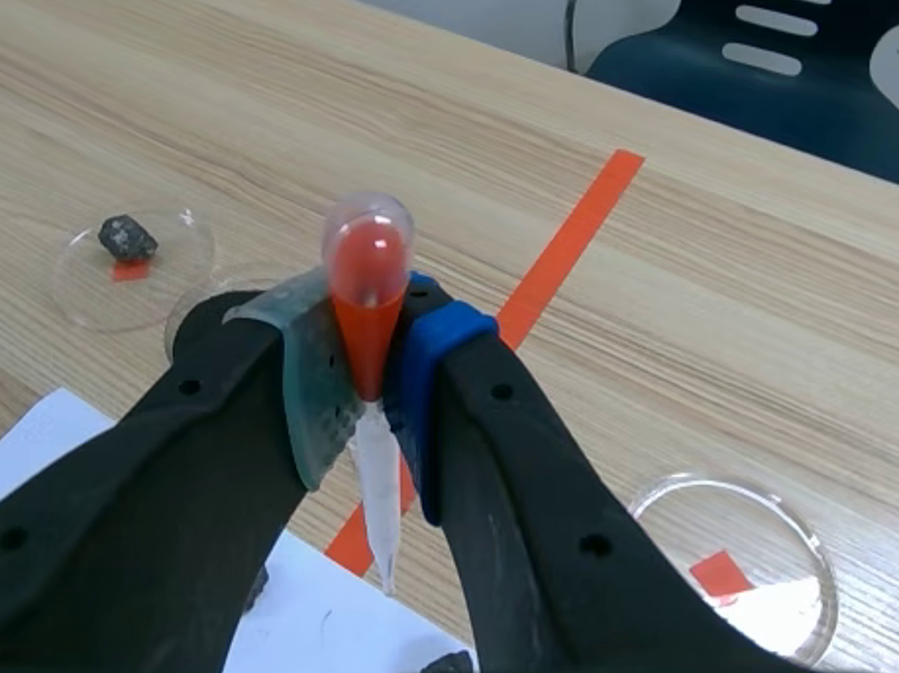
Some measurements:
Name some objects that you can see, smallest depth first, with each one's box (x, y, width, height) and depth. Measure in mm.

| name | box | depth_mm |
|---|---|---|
| clear petri dish | [630, 473, 208, 194] | 336 |
| dark grey rock | [98, 216, 61, 45] | 425 |
| clear petri dish | [51, 208, 165, 124] | 426 |
| clear petri dish | [165, 261, 143, 102] | 435 |

